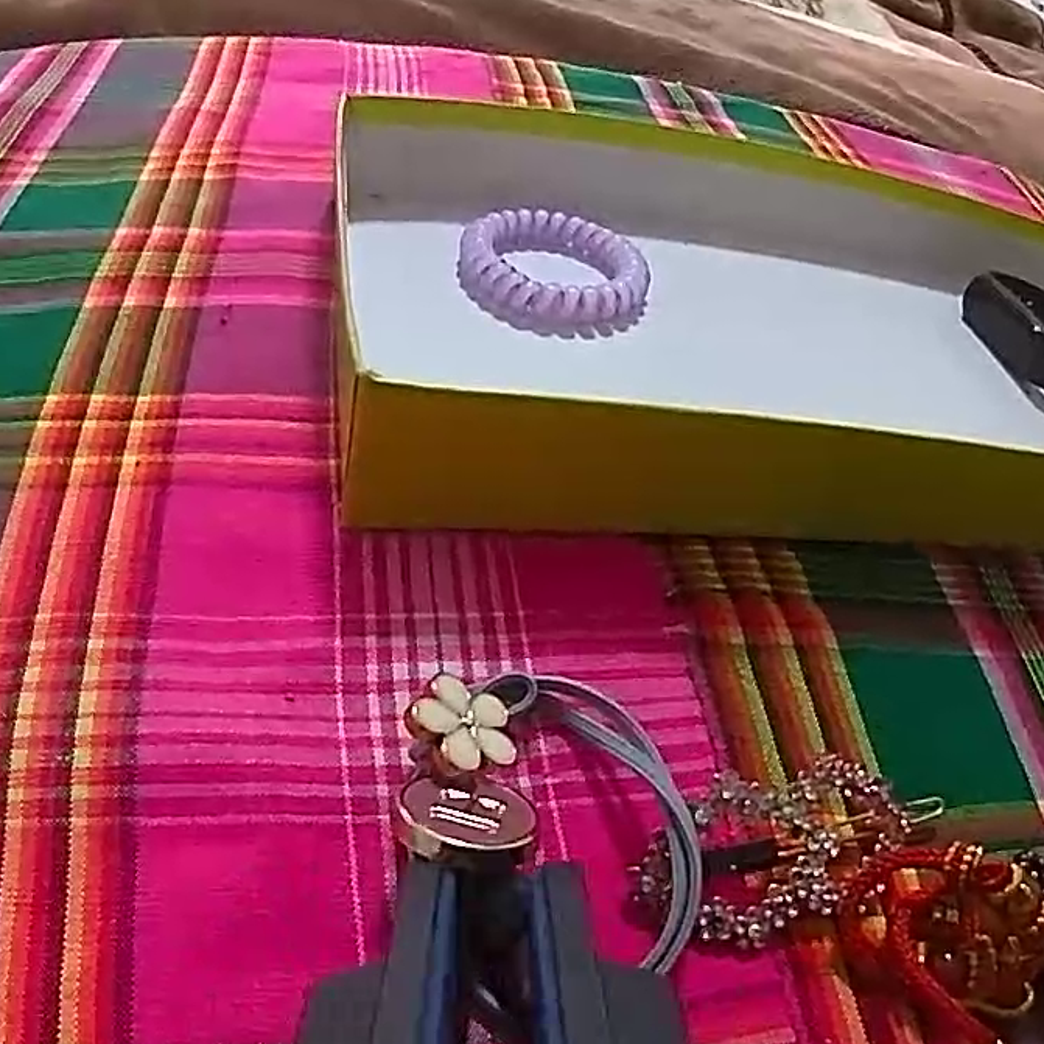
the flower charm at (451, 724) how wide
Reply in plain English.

A gripper closing on the flower charm at (451, 724) needs an opening of about 0.015 m.

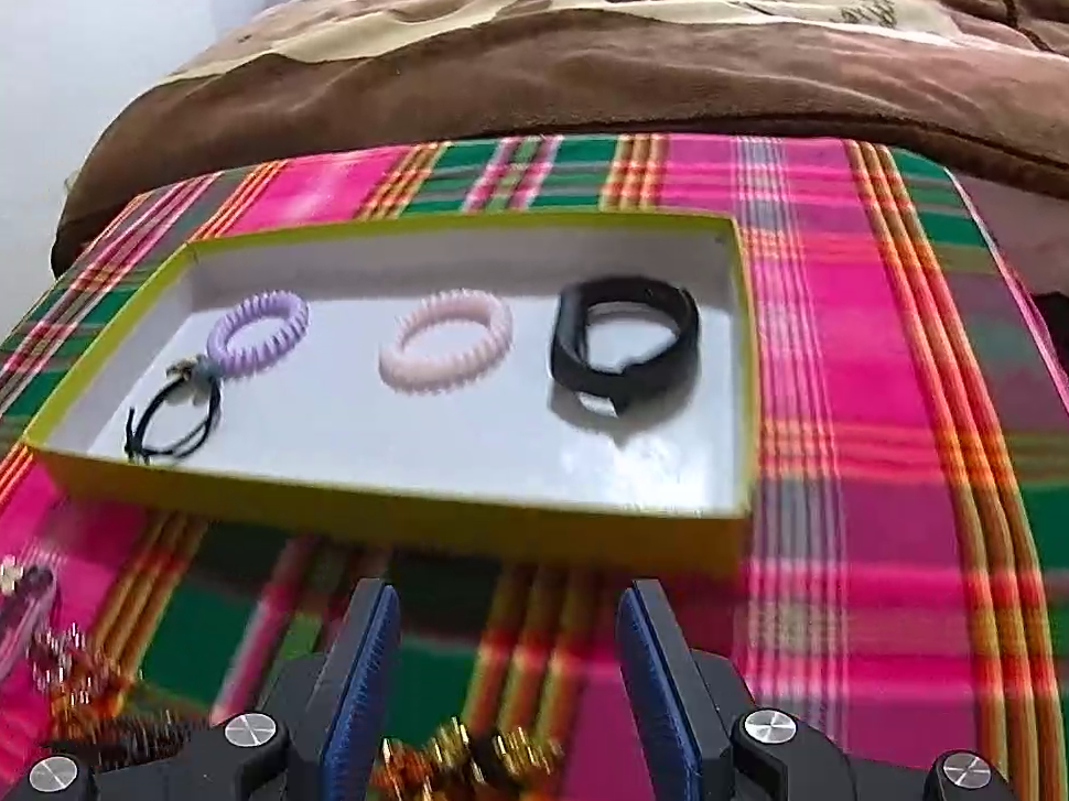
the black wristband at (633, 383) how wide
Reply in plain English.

A gripper closing on the black wristband at (633, 383) needs an opening of about 0.052 m.

